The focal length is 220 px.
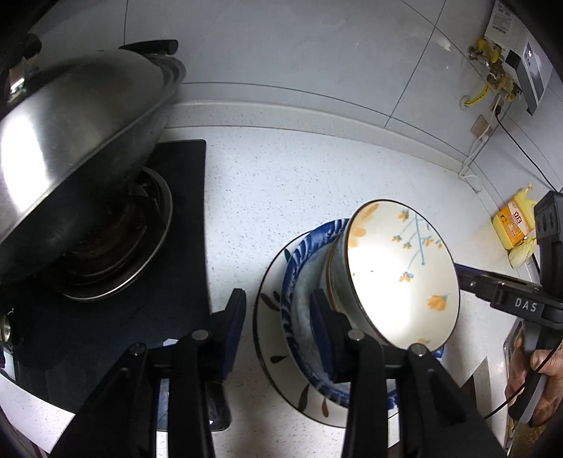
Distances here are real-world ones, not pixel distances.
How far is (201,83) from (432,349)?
463mm

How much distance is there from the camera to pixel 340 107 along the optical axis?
392 mm

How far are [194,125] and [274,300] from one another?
0.355m

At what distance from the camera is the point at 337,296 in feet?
0.393

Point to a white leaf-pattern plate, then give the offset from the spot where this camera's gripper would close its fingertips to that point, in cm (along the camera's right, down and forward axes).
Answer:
(271,331), offset (-0.4, 3.2, 1.3)

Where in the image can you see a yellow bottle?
(514, 226)

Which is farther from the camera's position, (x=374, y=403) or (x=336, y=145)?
(x=336, y=145)

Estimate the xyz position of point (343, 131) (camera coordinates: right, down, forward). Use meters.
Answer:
(0.148, -0.236, 0.429)

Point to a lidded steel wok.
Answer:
[70,141]

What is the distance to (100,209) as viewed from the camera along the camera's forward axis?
0.120m

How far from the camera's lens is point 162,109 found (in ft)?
0.386

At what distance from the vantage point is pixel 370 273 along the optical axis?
0.176m

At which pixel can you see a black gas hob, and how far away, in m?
(106, 247), 0.177 m

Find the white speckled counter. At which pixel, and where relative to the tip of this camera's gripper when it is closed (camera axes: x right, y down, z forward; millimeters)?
(282, 183), offset (6, -110, 170)

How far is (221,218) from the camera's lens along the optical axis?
24.7cm

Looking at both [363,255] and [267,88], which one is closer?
[363,255]

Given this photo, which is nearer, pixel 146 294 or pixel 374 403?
pixel 374 403

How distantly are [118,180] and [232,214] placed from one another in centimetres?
15.0

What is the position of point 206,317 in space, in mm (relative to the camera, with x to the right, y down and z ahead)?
(-65, 74, 183)

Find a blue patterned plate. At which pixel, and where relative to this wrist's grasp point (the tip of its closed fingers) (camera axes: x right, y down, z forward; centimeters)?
(299, 254), offset (1.7, -2.2, 3.2)

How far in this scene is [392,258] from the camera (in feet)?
0.579

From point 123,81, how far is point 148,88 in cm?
2.3

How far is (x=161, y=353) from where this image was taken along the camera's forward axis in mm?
69
